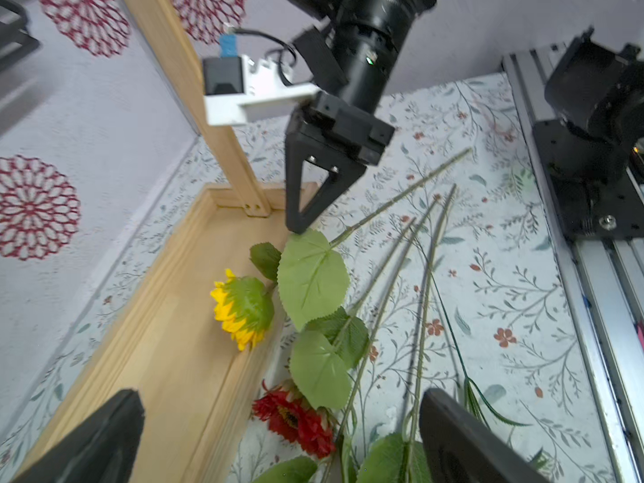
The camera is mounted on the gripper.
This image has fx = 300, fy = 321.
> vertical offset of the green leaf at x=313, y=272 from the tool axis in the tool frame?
4.9 cm down
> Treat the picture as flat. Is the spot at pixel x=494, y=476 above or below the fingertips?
Below
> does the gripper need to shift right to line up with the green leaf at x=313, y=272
Yes
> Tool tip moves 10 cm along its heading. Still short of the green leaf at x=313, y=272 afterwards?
Yes
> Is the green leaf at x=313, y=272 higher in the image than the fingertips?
Yes
